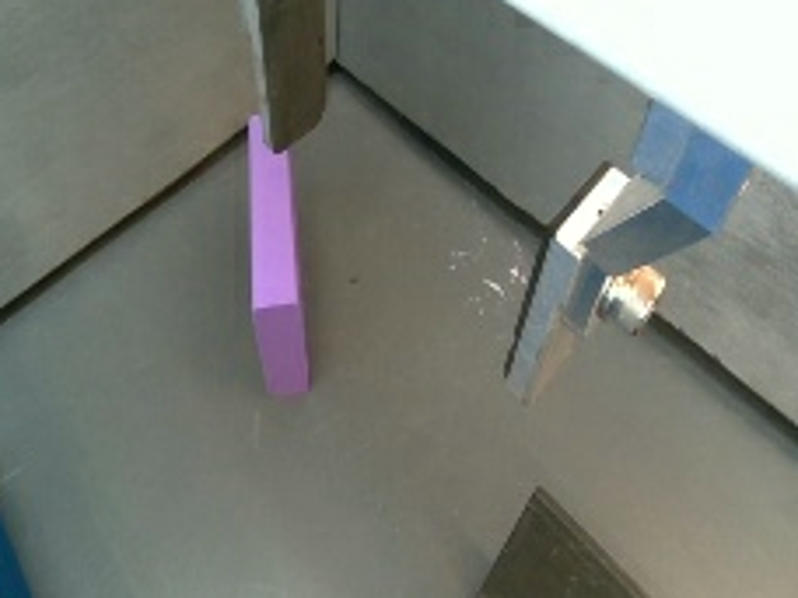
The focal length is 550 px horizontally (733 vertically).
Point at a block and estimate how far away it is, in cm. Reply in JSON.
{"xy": [278, 323], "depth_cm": 23.7}
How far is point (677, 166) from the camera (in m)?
0.090
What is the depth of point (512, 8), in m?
0.321
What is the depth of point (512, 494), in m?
0.247
